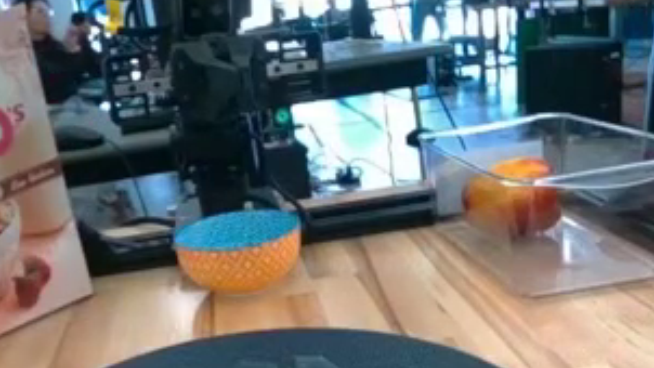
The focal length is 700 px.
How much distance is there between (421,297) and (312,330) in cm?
10.3

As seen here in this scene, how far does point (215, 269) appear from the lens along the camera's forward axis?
0.625 metres

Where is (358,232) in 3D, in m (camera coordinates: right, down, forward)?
(0.031, 0.054, 0.778)

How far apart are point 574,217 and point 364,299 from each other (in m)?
0.176

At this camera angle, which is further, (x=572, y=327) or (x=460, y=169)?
(x=460, y=169)

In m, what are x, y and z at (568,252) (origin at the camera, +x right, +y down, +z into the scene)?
(0.184, 0.055, 0.575)

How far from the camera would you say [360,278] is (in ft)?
2.144

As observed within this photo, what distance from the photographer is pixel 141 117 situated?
587 mm

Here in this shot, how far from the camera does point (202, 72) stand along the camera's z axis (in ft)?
1.779

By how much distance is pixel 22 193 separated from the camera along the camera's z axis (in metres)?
0.619

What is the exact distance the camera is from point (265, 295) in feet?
2.076

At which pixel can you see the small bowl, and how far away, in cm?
[237,250], 61.3 cm

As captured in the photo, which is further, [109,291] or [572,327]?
[109,291]

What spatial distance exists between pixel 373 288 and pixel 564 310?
156 millimetres

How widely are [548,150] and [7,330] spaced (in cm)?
57.3

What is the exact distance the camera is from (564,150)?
0.771m

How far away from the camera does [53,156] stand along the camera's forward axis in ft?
2.114
